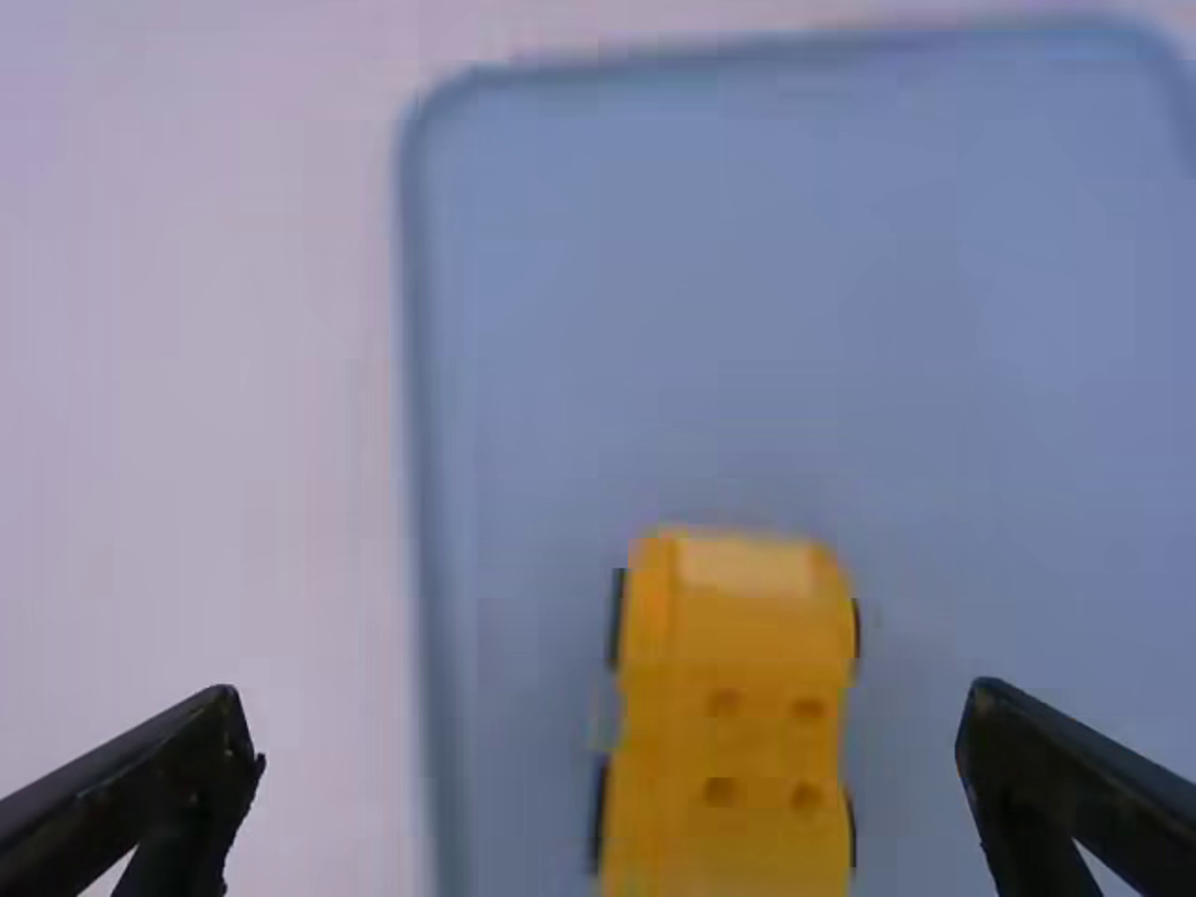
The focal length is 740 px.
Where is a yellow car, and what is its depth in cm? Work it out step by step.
Location: (737, 626)
Edges: (624, 713), (842, 719)
Apparent size = √((842 − 624)² + (719 − 713)²) = 218 px
True size ≈ 4.6 cm
Distance = focal length × true size / apparent size = 740 × 4.6 / 218 = 15.6 cm
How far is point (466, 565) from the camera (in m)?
0.22
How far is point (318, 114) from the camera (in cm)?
26.3
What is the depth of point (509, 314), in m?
0.24
